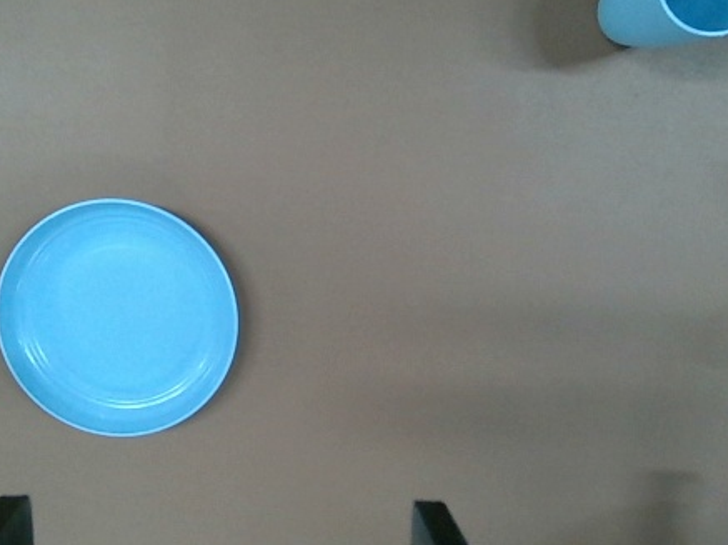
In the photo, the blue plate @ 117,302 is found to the left of the gripper.
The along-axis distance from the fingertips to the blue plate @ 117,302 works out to 38.0 cm.
